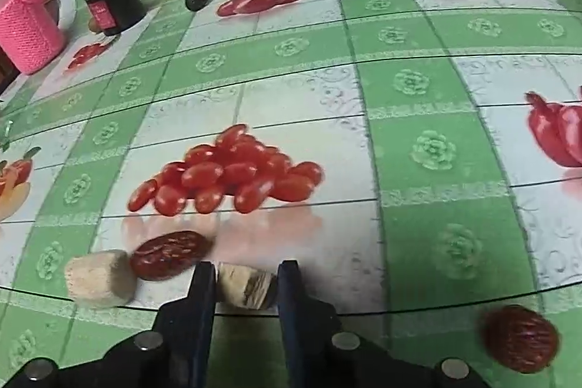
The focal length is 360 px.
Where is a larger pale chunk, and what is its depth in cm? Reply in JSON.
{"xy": [99, 278], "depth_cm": 12.9}
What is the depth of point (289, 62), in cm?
21.6
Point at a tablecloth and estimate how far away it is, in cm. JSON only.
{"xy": [425, 77], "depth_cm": 17.1}
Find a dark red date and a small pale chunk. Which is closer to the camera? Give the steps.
Dark red date: pixel (169, 255), depth ≈ 13.6 cm
Small pale chunk: pixel (246, 286), depth ≈ 11.6 cm
Comparison: 11.6 < 13.6
Answer: small pale chunk
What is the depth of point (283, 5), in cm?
27.7
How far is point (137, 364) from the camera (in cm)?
7.0
